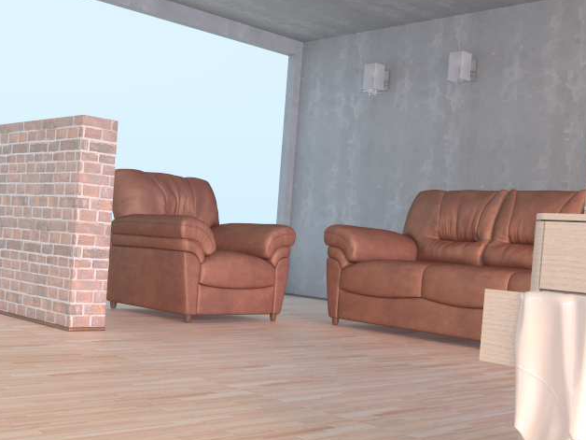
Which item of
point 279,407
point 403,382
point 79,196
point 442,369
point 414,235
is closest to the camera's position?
point 279,407

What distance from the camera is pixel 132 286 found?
5121 millimetres

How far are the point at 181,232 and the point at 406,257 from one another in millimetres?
1666

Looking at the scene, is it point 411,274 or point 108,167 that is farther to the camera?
point 411,274

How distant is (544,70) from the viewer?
636cm

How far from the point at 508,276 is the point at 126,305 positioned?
2563 millimetres

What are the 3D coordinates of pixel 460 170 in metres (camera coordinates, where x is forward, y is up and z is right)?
(6.82, 0.40, 1.36)

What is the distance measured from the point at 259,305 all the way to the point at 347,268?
1.99 ft

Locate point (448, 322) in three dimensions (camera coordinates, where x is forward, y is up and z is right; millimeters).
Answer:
(4714, -585, 883)

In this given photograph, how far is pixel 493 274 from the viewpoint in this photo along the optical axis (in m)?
4.55

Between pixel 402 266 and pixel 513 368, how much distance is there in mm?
1227

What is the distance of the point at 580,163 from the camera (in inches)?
240

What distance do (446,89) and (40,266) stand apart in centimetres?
398

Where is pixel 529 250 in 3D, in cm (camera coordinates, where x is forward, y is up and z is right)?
(507, -19, 143)

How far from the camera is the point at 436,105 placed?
7.04m

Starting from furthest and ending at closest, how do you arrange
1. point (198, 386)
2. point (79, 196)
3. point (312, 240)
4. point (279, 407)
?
1. point (312, 240)
2. point (79, 196)
3. point (198, 386)
4. point (279, 407)

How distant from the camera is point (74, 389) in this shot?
2565 mm

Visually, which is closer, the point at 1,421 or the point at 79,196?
the point at 1,421

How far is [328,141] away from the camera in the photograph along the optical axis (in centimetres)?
787

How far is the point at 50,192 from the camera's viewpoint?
420cm

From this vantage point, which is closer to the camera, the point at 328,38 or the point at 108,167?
the point at 108,167

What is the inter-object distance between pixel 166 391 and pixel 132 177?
2.90 metres

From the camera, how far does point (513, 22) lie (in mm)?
6581
